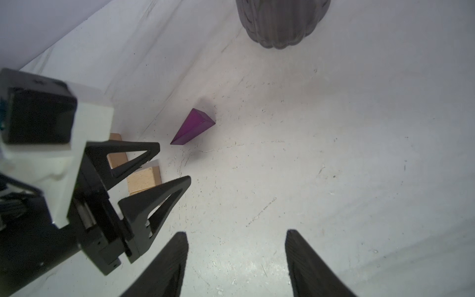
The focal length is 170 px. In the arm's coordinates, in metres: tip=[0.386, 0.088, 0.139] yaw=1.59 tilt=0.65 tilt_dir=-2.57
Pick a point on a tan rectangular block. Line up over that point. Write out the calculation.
Tan rectangular block: at (146, 178)
Going straight down, the gripper lands at: (272, 197)
Offset right in the picture: about -0.199 m
Offset up in the picture: about 0.014 m
Picture right, in the arm's axes = (cos(yaw), sin(yaw)) = (cos(1.59), sin(1.59)) = (-0.019, 1.000)
Picture up, in the arm's axes = (-sin(yaw), cos(yaw)) = (-1.000, -0.019)
Move = offset right * picture right + offset up * picture up = -0.199 * (-0.019, 1.000) + 0.014 * (-1.000, -0.019) = (-0.010, -0.199) m
Target = tip + move = (0.386, 0.088) + (-0.010, -0.199) = (0.376, -0.111) m
Length of the move = sqrt((-0.010)^2 + (-0.199)^2) = 0.199 m
Lined up before moving (within 0.02 m)? 0.199 >= 0.02, so no
